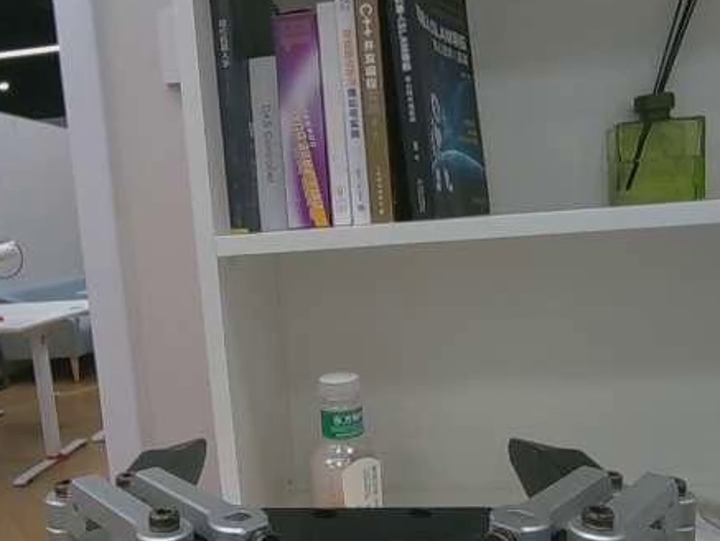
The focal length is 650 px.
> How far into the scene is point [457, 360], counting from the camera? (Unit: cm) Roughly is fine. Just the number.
80
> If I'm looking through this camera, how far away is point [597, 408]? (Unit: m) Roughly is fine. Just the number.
0.79
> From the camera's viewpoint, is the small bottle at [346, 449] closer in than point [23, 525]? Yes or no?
yes
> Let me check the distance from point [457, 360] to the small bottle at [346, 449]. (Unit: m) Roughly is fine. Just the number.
0.25
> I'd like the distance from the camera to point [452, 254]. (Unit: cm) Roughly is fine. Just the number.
77
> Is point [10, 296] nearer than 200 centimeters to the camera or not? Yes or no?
no
